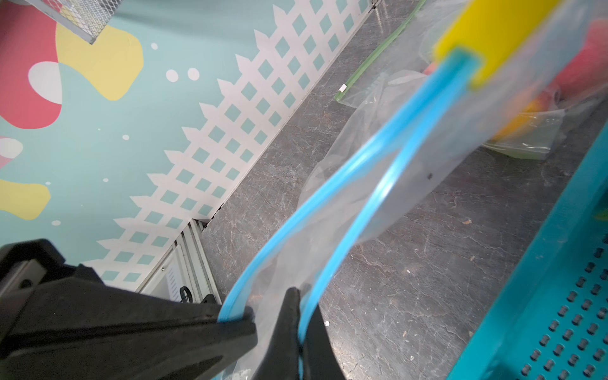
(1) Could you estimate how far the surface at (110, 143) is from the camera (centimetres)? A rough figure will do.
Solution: approx. 39 centimetres
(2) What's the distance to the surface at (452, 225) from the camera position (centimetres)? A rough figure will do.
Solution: approx. 27 centimetres
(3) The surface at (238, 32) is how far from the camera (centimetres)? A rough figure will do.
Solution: approx. 42 centimetres
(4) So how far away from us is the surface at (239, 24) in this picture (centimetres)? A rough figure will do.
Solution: approx. 42 centimetres
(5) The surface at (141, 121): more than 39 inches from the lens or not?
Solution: no
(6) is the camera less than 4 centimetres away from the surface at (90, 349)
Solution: no
